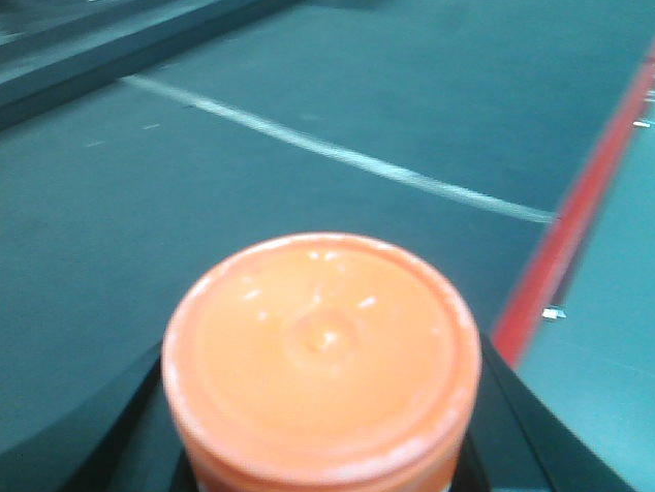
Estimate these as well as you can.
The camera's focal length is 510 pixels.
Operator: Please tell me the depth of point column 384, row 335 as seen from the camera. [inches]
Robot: 3.6
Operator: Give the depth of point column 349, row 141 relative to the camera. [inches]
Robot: 32.3
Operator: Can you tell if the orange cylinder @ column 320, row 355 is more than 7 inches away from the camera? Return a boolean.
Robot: False
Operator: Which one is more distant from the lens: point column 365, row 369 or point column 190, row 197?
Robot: point column 190, row 197
